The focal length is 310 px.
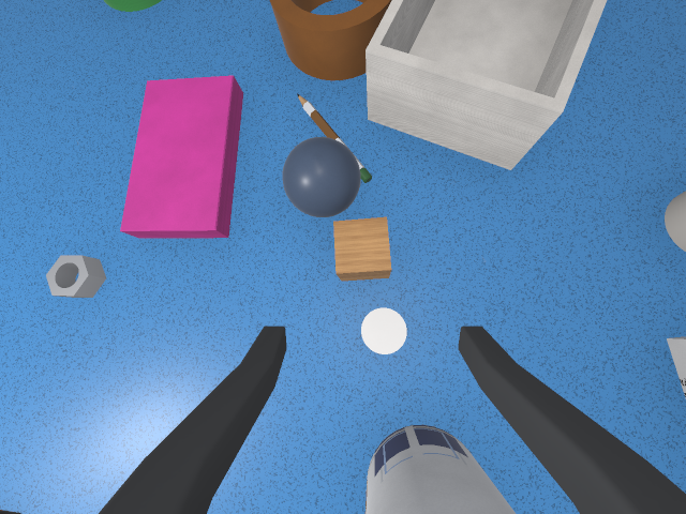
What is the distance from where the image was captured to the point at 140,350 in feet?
0.794

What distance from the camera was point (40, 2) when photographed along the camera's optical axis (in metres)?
0.335

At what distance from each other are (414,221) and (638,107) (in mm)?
198

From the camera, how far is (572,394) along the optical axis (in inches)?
8.13

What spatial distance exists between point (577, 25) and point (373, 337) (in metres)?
0.248

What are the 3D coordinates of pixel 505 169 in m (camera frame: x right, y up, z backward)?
(0.128, 0.069, -0.244)

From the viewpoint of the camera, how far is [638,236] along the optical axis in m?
0.224

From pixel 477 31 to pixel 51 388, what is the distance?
0.456m

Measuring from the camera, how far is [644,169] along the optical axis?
23.3 cm

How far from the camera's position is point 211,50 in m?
0.298

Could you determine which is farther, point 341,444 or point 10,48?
point 10,48

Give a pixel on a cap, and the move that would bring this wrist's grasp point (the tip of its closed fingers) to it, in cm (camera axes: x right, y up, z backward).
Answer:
(384,331), offset (1.7, -2.0, -9.3)

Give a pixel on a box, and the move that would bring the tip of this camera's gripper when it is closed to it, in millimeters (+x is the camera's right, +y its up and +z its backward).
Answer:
(184, 160), offset (-138, 110, -127)

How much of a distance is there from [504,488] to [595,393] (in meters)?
0.087

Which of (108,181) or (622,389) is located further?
(108,181)

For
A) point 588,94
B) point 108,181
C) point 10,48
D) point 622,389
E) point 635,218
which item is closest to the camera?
point 622,389

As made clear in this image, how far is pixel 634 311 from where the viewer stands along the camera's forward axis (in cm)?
21.3

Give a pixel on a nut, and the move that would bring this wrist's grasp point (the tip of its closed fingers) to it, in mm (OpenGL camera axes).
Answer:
(69, 273), offset (-236, 18, -133)

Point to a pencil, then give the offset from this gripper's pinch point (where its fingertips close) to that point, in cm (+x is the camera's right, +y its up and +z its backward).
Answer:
(330,133), offset (-2.2, 13.5, -13.6)

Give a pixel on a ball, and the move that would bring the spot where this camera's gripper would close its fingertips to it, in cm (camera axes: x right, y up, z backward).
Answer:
(322, 177), offset (-2.5, 8.3, -7.8)

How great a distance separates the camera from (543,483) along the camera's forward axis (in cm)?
19.8

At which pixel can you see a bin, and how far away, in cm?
(486, 50), 26.5 cm

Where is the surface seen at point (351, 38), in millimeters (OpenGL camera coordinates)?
(6, 168, -237)
